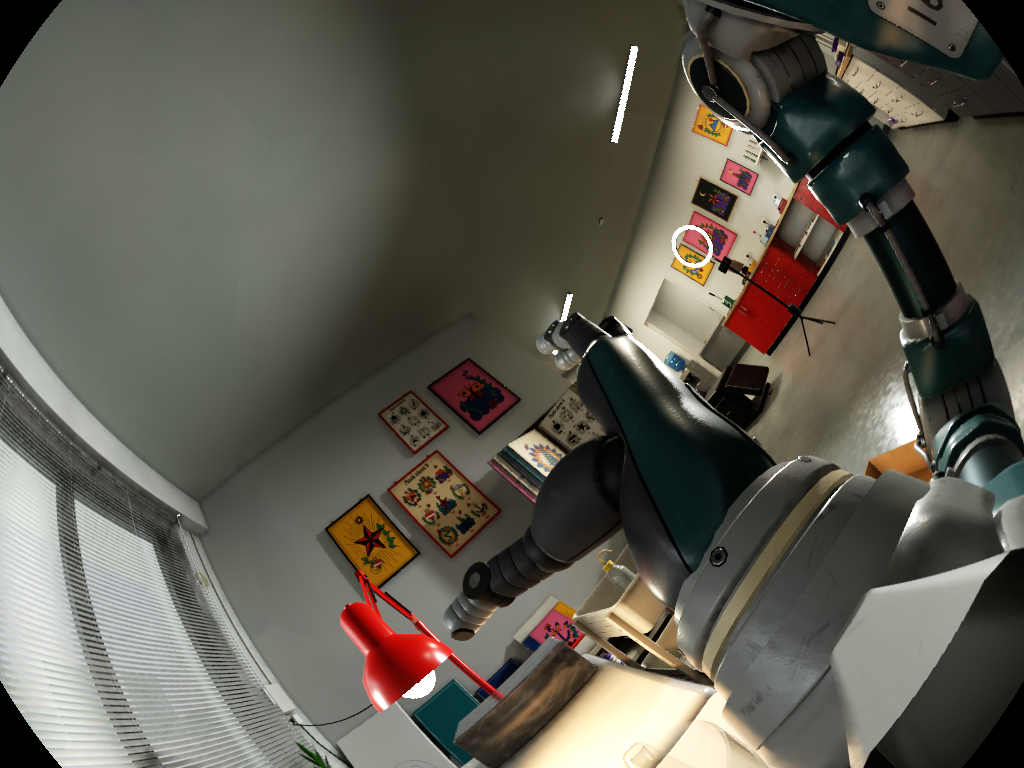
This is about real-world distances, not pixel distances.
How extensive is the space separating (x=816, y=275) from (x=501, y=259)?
12.412ft

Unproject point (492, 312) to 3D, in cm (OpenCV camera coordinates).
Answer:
(-20.2, -74.0, 363.7)

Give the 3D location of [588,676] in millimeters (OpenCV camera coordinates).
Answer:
(191, 732, 668)

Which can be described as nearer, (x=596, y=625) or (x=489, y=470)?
(x=596, y=625)

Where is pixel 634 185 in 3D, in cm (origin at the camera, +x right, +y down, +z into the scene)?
(173.2, -280.7, 430.3)

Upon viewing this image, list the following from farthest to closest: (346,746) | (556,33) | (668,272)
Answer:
(668,272) → (556,33) → (346,746)

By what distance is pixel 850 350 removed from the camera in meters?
1.62

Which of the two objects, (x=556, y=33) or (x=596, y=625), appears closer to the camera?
(x=596, y=625)

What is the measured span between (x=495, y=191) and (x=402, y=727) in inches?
143.62

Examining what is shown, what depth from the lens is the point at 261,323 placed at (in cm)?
170.9

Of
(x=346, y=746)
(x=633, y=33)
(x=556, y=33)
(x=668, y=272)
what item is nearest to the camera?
(x=346, y=746)

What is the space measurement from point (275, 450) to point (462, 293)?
2.04 m

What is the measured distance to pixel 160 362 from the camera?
1.25 metres

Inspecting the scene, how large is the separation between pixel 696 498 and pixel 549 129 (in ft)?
10.71

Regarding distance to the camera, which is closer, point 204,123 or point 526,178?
point 204,123

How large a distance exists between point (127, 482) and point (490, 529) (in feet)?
7.44

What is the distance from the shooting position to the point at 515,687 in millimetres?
650

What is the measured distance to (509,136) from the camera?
7.382 ft

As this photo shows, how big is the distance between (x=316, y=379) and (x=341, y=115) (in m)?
1.76

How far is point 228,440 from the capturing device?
6.201ft

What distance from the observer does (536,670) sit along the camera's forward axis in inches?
26.65

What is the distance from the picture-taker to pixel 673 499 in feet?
0.23

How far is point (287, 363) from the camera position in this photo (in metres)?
2.02
